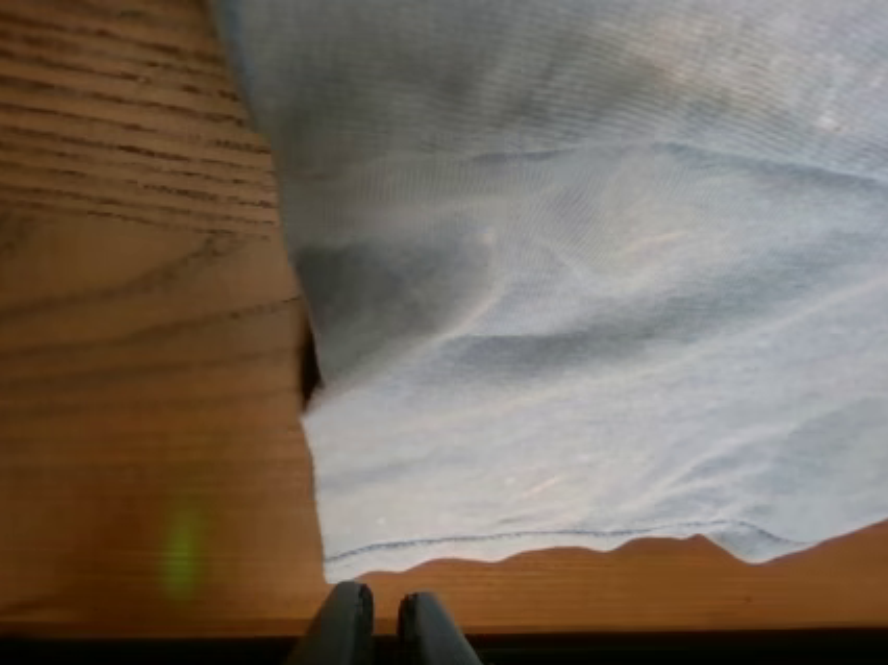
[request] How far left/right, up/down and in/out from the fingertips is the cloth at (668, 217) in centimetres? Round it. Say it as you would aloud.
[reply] right five centimetres, then up five centimetres, then forward four centimetres
